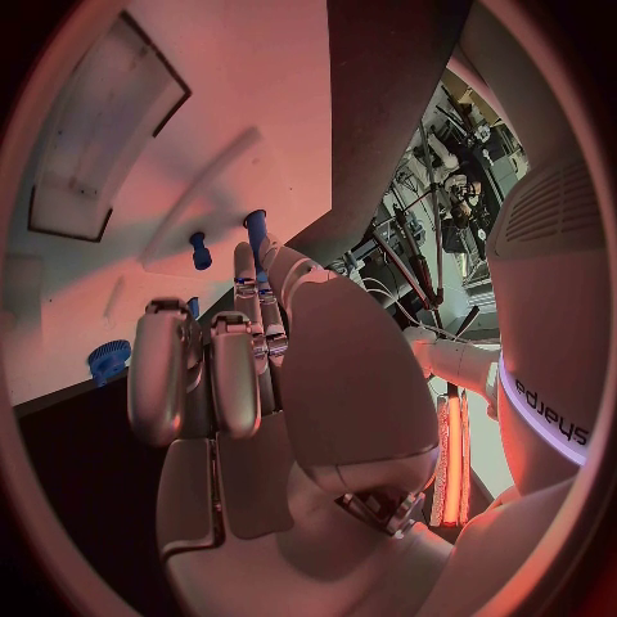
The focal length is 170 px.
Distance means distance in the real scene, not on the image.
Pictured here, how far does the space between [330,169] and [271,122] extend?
9.2cm

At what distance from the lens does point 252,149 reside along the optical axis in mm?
85

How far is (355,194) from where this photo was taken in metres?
0.240

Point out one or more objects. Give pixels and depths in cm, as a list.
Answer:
- short blue peg [256,230]: 12.9 cm

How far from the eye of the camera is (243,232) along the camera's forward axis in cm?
14.9

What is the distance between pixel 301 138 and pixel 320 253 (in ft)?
1.064

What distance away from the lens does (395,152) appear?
0.177 m

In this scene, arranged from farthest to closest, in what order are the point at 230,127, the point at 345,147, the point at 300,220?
1. the point at 300,220
2. the point at 345,147
3. the point at 230,127

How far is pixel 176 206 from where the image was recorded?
0.081 m

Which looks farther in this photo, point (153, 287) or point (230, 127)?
point (153, 287)

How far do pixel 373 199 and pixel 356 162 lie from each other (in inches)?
6.31

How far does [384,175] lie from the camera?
228 mm

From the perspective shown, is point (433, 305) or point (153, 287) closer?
point (153, 287)

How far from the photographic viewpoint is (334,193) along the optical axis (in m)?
0.202

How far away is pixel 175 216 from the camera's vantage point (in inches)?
3.36

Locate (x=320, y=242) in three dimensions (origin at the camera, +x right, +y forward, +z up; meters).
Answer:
(0.035, 0.347, 0.108)

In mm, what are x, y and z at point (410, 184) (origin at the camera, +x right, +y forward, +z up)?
(1588, 2038, 1466)

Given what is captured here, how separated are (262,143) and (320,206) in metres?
0.134
